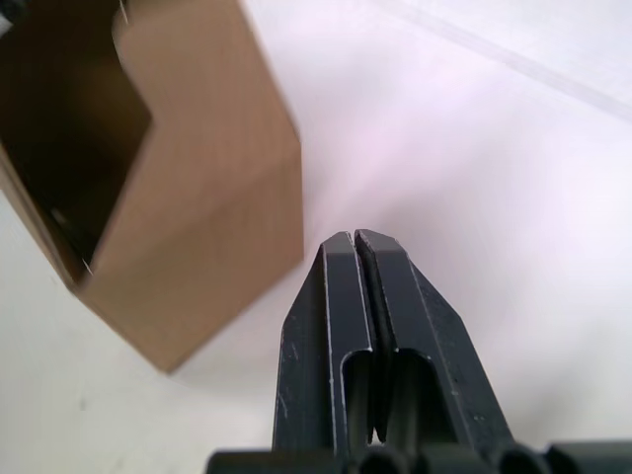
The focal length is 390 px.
> Could you check which is nearer to the camera, the surface at column 408, row 26 or the surface at column 209, row 149?
The surface at column 209, row 149.
> What distance is there between the surface at column 312, row 285 and the surface at column 441, row 39 (cm)?
22 cm.
> what's the gap in depth from the surface at column 312, row 285 to the surface at column 210, row 215
(Unit: cm)
3 cm.
> I'd like the distance from the camera to the surface at column 135, row 203. (Unit: cm)
9 cm.
> Tell me which of the surface at column 138, row 266 and the surface at column 441, row 39 is more distant from the lens.
The surface at column 441, row 39.
